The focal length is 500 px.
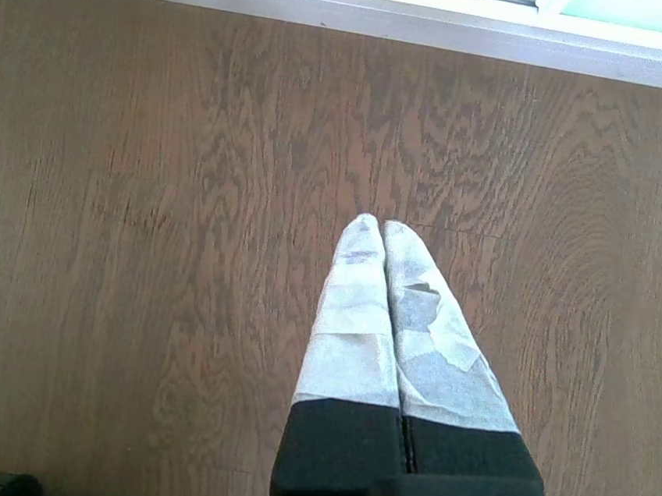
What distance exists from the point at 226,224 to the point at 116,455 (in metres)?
0.309

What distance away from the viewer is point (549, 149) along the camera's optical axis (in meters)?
0.639

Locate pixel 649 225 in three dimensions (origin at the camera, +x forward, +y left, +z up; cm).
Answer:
(63.9, -41.0, 2.8)

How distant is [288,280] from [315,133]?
0.186 meters

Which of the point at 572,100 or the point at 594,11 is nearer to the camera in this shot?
the point at 594,11

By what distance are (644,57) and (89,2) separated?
2.247ft

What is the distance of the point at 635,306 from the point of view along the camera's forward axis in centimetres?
63.2

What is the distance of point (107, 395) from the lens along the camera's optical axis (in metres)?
0.601

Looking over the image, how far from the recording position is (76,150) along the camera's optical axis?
0.622 m

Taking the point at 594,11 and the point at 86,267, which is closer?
the point at 594,11

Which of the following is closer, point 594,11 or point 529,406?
point 594,11

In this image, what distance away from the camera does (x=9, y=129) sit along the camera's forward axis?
0.622m

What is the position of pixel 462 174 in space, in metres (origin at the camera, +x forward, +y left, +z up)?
(0.633, -0.166, 0.092)

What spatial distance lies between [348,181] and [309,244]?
0.093 meters

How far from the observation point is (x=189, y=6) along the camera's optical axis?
638 millimetres

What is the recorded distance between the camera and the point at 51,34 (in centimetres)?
63.2

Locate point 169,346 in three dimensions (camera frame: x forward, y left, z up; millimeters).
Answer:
(608, 196, -121)

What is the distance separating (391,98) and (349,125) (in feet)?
0.208

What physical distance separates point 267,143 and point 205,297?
0.206 metres

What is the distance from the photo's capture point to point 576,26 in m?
0.562

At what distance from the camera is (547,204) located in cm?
63.5
